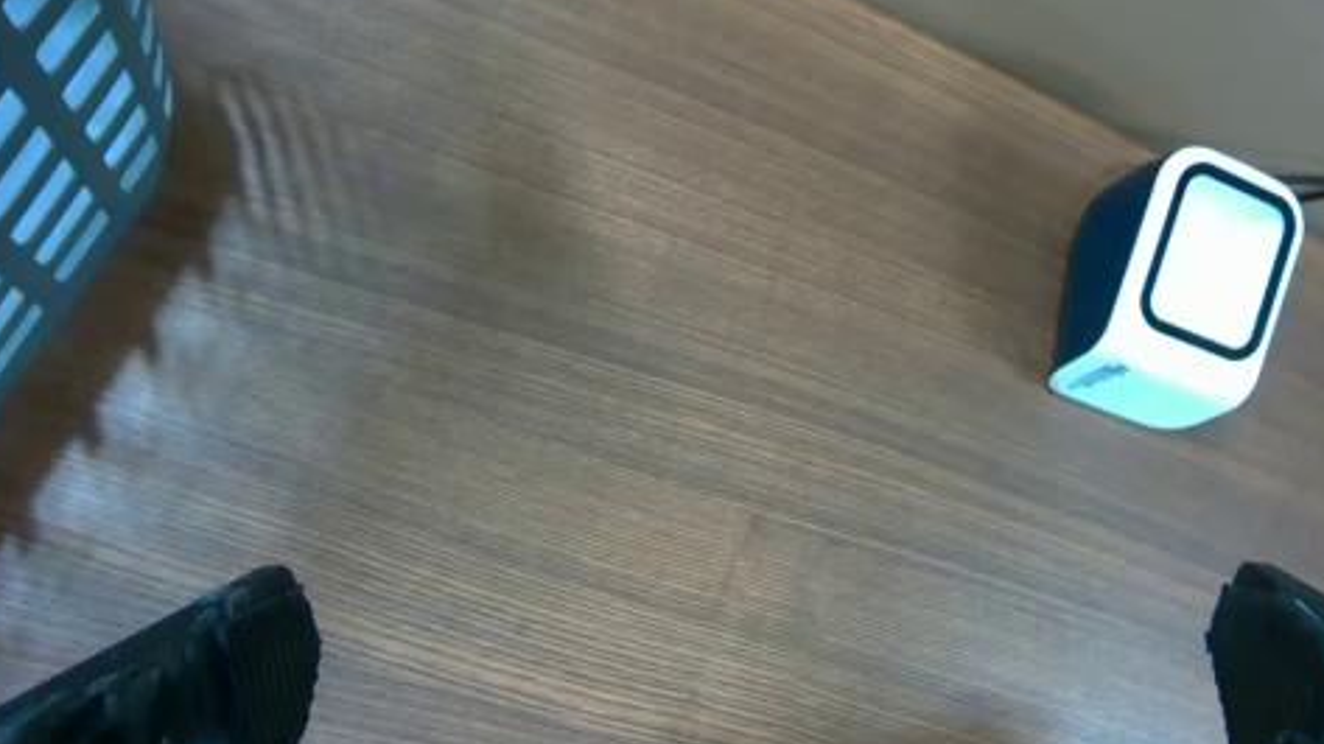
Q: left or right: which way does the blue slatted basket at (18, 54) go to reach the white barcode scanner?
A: Right.
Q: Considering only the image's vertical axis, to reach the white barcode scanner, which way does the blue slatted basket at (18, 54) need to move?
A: Down.
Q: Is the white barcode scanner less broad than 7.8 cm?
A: No.
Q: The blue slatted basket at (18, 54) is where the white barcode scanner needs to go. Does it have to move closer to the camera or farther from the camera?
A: Closer.
